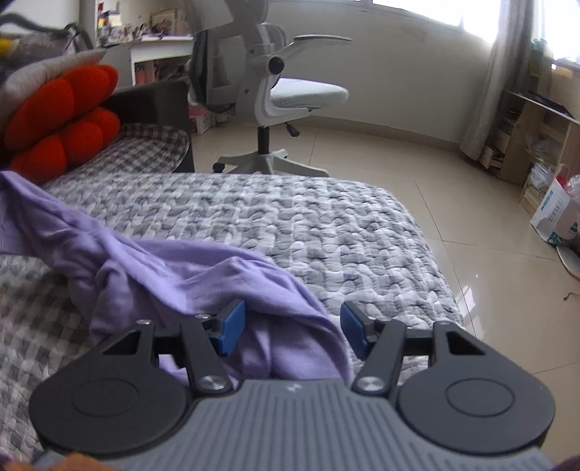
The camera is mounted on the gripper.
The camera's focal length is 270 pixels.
1. Of the two, the spot at pixel (494, 234) and the spot at pixel (331, 170), which one is farther back? Format: JSON
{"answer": "spot at pixel (331, 170)"}
2. Estimate the camera's range to the spot at pixel (389, 294). Give it in cm. Format: JSON
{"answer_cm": 22.8}
3. How far is the spot at pixel (346, 227) from me, looking through this camera, in cm? Format: JSON
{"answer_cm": 30.1}
4. How far does the camera sit from the spot at pixel (236, 171), in cm? Format: JSON
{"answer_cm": 105.6}
5. the depth at the spot at pixel (407, 291), in cm? Format: JSON
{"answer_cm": 23.3}
6. What's the camera depth reading for the spot at pixel (229, 204), in cm? Format: JSON
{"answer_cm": 32.7}
7. In the actual world, the spot at pixel (494, 234) is how far from the spot at pixel (389, 294), in cm? Format: JSON
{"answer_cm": 118.2}
